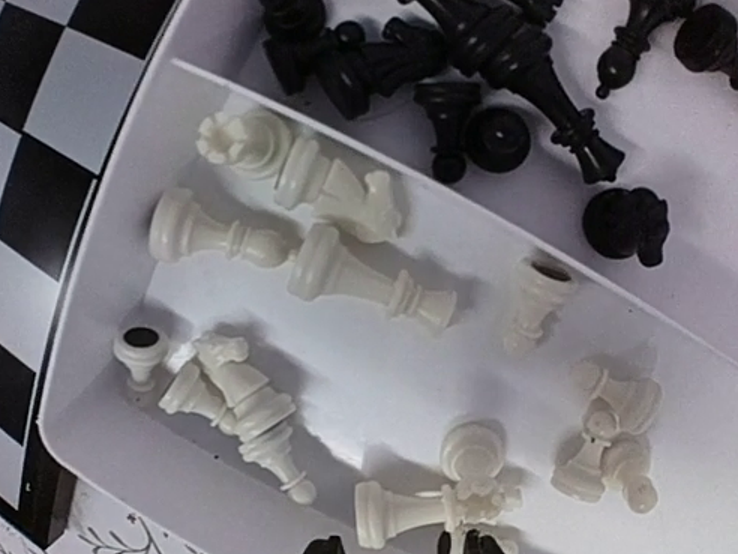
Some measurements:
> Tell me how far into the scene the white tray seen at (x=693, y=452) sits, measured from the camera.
0.126 m
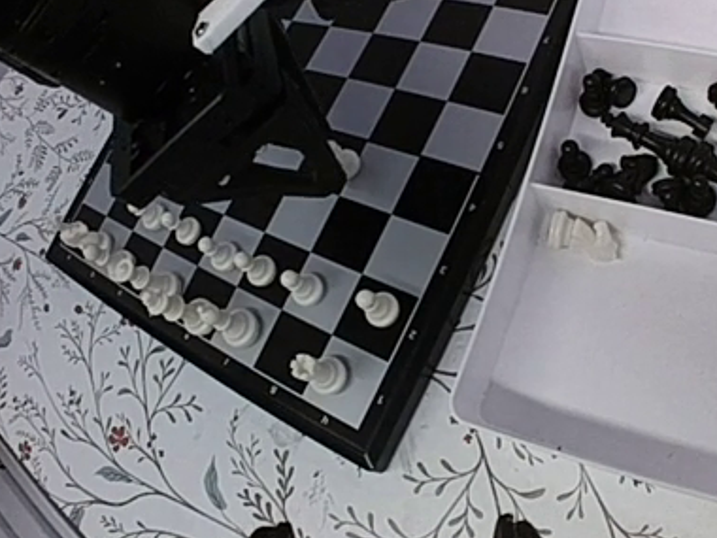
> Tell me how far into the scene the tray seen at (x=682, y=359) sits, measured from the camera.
0.240 m
